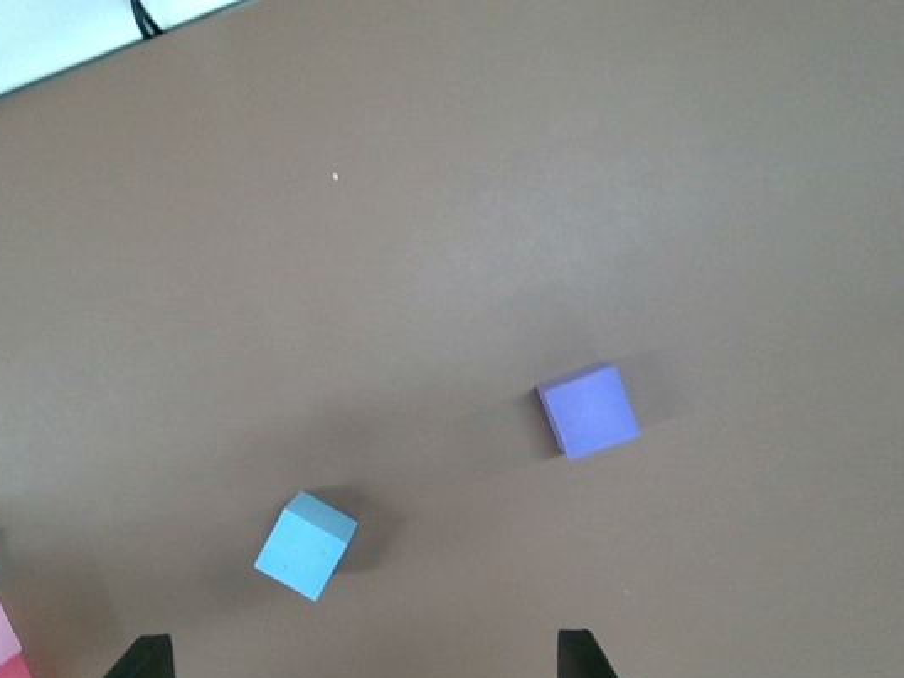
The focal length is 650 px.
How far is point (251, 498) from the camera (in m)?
0.607
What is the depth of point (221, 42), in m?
0.559
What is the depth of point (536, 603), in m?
0.600
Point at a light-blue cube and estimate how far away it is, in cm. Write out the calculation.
Position in the image: (307, 545)
Edges: (285, 583), (328, 505)
Size in the image = √((328 − 285)² + (583 − 505)²) = 89 px
Actual size ≈ 7.6 cm
Distance from the camera = focal length × actual size / size in the image = 650 × 7.6 / 89 = 55.5 cm
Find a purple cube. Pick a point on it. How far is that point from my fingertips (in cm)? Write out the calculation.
Where the fingertips would meet: pixel (366, 643), depth ≈ 16.4 cm
Purple cube: pixel (586, 404), depth ≈ 51.1 cm
Ahead = object depth − fingertip depth = 51.1 − 16.4 = 34.7 cm
Right of the fingertips ≈ 14.9 cm
Down from the fingertips ≈ -6.1 cm
Total distance = √(ahead² + right² + down²) = √(34.7² + 14.9² + (-6.1)²) = 38.3 cm
